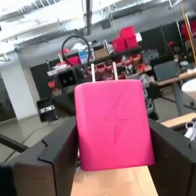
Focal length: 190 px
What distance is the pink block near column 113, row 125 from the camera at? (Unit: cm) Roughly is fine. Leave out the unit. 9
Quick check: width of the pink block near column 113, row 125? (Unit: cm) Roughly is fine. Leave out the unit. 3
